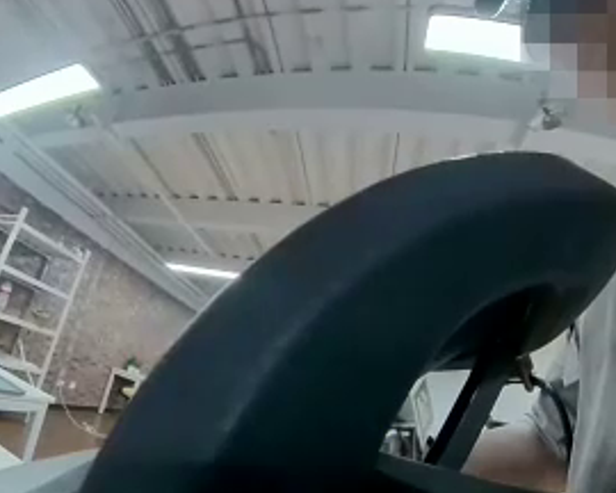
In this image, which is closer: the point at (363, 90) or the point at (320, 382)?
The point at (320, 382), by the look of it.
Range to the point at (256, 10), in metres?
The point at (256, 10) sits about 1.81m away.
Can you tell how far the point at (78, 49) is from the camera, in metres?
I'd estimate 2.03m.
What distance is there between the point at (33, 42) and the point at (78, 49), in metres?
~0.41m
